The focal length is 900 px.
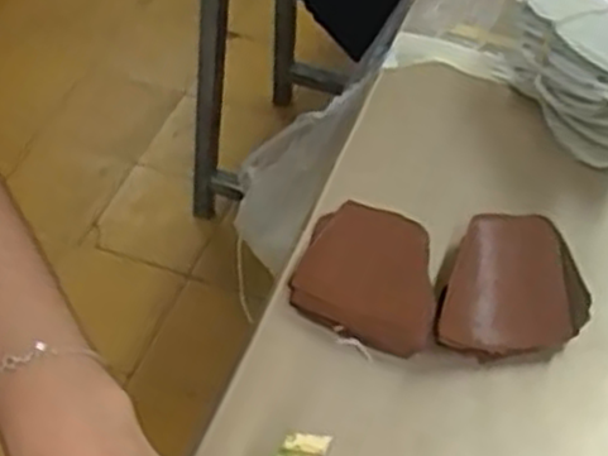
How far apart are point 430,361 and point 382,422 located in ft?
0.143

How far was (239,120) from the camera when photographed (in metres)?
1.733

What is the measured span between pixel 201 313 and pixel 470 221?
933mm

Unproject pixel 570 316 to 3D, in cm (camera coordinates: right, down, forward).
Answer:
(13.0, 4.4, 45.3)

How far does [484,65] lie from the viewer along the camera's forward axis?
0.602 m

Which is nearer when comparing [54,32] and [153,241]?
[153,241]

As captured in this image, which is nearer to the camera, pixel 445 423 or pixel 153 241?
pixel 445 423

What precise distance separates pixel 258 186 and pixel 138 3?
3.964 ft

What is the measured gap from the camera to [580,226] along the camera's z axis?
0.509 meters

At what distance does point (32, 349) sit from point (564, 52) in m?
0.351

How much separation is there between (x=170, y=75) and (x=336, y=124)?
1.116 meters

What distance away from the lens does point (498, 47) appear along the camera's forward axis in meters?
0.607

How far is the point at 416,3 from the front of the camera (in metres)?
0.670

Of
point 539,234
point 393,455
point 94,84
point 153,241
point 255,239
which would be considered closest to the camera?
point 393,455

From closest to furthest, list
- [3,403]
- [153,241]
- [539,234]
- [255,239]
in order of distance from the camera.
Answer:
1. [3,403]
2. [539,234]
3. [255,239]
4. [153,241]

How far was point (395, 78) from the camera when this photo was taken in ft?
1.982

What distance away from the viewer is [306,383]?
1.465ft

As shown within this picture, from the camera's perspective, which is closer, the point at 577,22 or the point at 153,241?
the point at 577,22

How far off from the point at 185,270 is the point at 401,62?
0.868 m

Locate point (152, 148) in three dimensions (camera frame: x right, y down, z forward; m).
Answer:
(-0.265, -0.137, 1.580)

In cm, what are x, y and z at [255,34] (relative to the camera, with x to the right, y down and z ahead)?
(-8.9, -34.3, 166.4)

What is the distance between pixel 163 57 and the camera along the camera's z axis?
1733mm

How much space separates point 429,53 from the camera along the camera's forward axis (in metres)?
0.614
